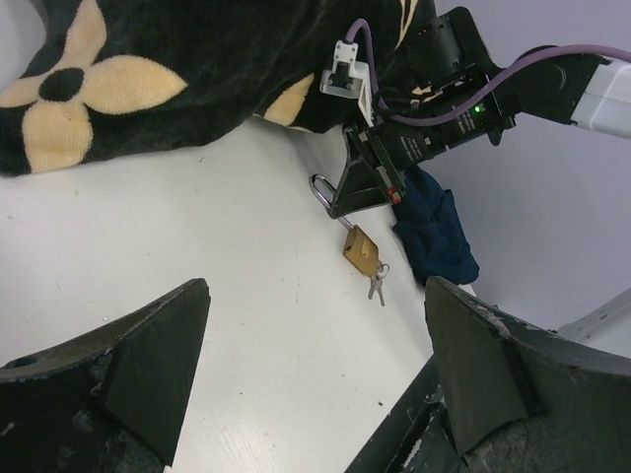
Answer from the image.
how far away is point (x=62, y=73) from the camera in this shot Approximately 9.6 inches.
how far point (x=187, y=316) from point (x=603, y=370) Approximately 4.3 inches.
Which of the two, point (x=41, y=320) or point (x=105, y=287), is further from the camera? Point (x=105, y=287).
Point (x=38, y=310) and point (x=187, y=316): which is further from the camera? Point (x=38, y=310).
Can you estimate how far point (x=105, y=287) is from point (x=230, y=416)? Approximately 4.9 inches.
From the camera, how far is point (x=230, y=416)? Approximately 10.7 inches.
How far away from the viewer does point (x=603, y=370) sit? Approximately 2.4 inches.
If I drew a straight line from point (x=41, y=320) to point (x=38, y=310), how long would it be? Approximately 0.2 inches.
